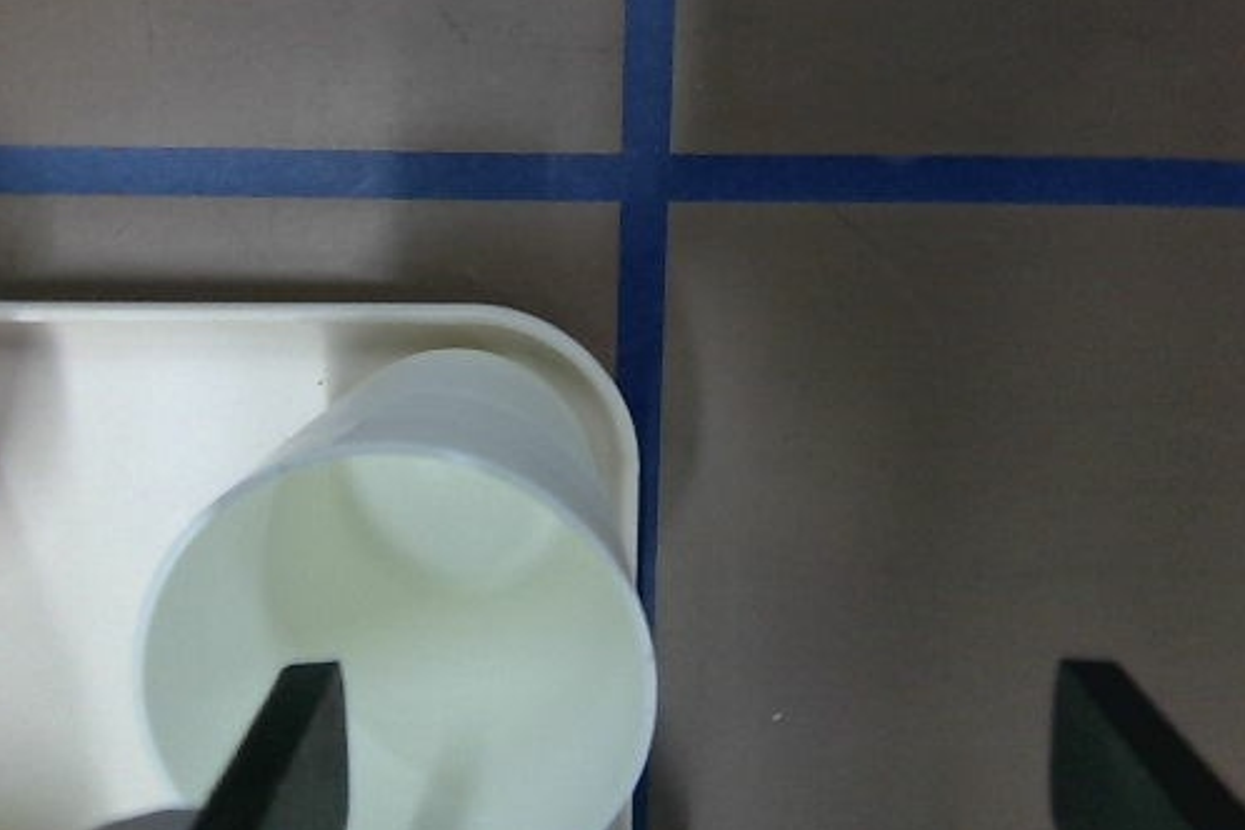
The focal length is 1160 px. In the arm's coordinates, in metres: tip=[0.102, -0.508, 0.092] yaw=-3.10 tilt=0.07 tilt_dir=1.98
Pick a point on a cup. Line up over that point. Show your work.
Cup: at (426, 538)
Going straight down, the gripper lands at: (667, 455)
Error right in the picture ≈ -0.053 m
Error up in the picture ≈ -0.018 m
Picture right, in the arm's axes = (cos(yaw), sin(yaw)) = (cos(-3.10), sin(-3.10)) = (-0.999, -0.042)
Picture up, in the arm's axes = (-sin(yaw), cos(yaw)) = (0.042, -0.999)
Move = error right × picture right + error up × picture up = -0.053 × (-0.999, -0.042) + (-0.018) × (0.042, -0.999) = (0.052, 0.020) m
New position = tip + move = (0.102, -0.508) + (0.052, 0.020) = (0.154, -0.488) m
Length of the move = √(0.052² + 0.020²) = 0.056 m
Lined up already (within 0.02 m)? 0.056 ≥ 0.02, so no
